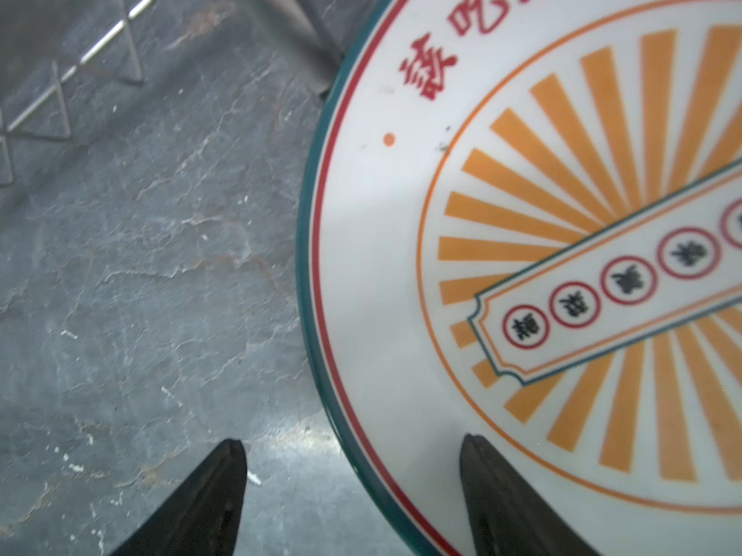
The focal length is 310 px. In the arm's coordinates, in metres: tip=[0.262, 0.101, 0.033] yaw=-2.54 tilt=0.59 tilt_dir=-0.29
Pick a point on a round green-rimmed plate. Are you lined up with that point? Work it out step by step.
Round green-rimmed plate: at (553, 259)
Where the gripper would land: (352, 446)
Offset right in the image ~ 0.056 m
Offset up in the image ~ 0.054 m
Image right, in the arm's axes = (cos(yaw), sin(yaw)) = (cos(-2.54), sin(-2.54)) = (-0.824, -0.566)
Image up, in the arm's axes = (-sin(yaw), cos(yaw)) = (0.566, -0.824)
Move = offset right * image right + offset up * image up = 0.056 * (-0.824, -0.566) + 0.054 * (0.566, -0.824) = (-0.016, -0.076) m
Target = tip + move = (0.262, 0.101) + (-0.016, -0.076) = (0.246, 0.025) m
Length of the move = sqrt((-0.016)**2 + (-0.076)**2) = 0.078 m
Lined up (within 0.02 m)? 0.078 >= 0.02, so no
